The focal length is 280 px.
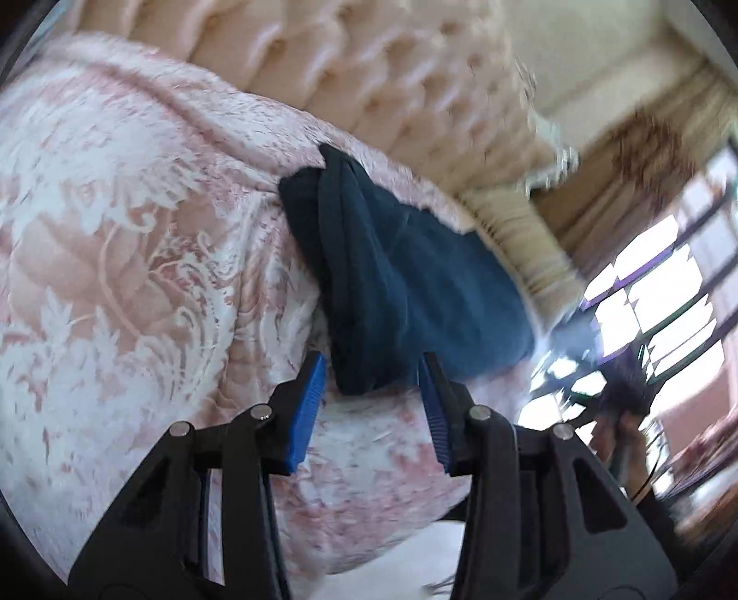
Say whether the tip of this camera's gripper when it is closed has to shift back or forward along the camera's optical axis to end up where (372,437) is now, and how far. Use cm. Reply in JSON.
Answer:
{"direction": "forward", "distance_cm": 3.6}

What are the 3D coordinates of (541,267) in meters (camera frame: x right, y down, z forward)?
(0.536, -0.075, 0.789)

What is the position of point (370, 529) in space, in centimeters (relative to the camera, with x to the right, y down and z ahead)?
(-0.1, 14.8, 13.1)

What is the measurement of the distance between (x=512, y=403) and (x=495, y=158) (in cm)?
87.5

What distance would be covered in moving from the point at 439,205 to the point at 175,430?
0.663 m

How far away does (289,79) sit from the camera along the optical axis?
40.2cm

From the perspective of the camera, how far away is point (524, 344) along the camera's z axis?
307 millimetres

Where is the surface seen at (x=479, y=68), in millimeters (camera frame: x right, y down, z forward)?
(277, -576, 525)

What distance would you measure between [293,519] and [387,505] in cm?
6.5

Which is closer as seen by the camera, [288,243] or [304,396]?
[304,396]

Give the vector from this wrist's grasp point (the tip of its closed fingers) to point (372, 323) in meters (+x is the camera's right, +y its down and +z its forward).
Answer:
(0.000, -0.018, 0.023)

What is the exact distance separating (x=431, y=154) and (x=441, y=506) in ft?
2.658

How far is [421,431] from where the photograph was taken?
187mm

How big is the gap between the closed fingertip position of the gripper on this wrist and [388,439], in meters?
0.075

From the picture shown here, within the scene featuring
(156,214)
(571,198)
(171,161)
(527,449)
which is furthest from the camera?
(571,198)

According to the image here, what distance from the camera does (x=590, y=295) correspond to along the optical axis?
3.545ft

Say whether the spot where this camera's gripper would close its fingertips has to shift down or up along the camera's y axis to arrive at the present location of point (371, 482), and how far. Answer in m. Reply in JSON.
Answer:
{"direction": "down", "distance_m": 0.084}

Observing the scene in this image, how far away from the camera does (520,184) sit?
1088 millimetres

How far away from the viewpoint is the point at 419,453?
177 millimetres

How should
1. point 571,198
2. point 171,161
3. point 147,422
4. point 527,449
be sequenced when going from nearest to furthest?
point 527,449 → point 147,422 → point 171,161 → point 571,198

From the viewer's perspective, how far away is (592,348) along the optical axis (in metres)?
1.151

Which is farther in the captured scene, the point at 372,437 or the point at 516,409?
the point at 516,409

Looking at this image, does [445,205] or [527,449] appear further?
[445,205]

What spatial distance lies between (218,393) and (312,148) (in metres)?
0.305

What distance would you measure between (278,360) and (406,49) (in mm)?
617

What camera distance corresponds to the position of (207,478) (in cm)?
6.2

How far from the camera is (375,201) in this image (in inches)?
8.89
